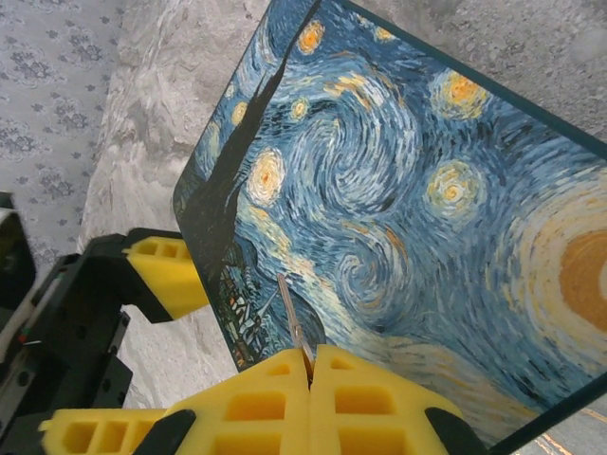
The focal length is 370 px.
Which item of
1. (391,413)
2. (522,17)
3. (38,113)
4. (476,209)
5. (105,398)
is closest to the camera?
(391,413)

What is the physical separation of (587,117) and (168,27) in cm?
45.2

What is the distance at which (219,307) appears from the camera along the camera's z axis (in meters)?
0.16

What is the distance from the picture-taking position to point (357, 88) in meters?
0.12

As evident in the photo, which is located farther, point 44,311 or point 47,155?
point 47,155

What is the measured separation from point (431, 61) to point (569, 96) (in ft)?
0.26

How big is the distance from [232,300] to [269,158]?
5.9 centimetres

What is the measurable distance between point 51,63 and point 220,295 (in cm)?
62.7

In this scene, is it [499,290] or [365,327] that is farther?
[365,327]

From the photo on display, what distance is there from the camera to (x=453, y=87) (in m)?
0.10

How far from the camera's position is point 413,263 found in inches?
3.84

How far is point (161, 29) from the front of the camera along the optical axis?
1.491 feet

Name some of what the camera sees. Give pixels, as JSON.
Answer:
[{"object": "key", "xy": [292, 318]}]

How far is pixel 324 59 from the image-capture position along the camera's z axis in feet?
0.43

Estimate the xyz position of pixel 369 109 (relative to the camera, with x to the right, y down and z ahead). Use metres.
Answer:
(0.020, -0.037, 0.114)

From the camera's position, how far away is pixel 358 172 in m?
0.11

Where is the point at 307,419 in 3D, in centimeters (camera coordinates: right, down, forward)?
(0.0, 3.2, 6.1)

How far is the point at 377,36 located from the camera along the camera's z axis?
4.54 inches
